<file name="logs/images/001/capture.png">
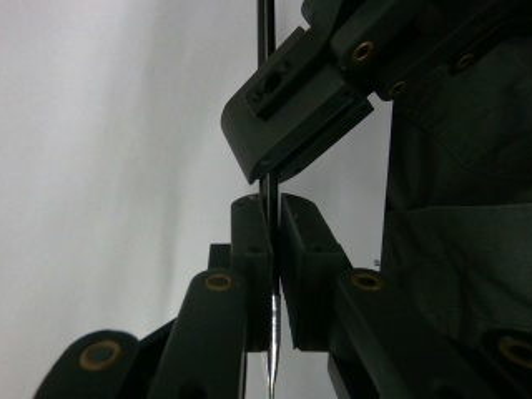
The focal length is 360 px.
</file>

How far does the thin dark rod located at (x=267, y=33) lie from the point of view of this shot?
From the lens, the thin dark rod located at (x=267, y=33) is about 9.2 centimetres away.

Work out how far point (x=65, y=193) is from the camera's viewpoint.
In this image, the depth of point (x=65, y=193) is roughly 15.6 centimetres.

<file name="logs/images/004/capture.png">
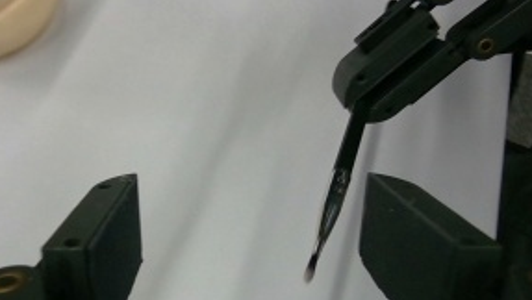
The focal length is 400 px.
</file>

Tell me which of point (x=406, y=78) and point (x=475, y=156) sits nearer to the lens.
Between point (x=475, y=156) and point (x=406, y=78), the nearer to the camera turns out to be point (x=406, y=78).

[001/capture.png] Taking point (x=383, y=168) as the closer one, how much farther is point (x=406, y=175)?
The front-to-back separation from point (x=383, y=168) back to point (x=406, y=175) is 4.8 centimetres.

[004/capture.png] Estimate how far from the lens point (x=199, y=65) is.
In camera coordinates, point (x=199, y=65) has a depth of 26.1 centimetres.

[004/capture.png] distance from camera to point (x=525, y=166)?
The distance from the camera to point (x=525, y=166) is 32.2 centimetres.

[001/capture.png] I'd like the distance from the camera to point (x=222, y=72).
In camera coordinates, point (x=222, y=72) has a depth of 17.9 centimetres.

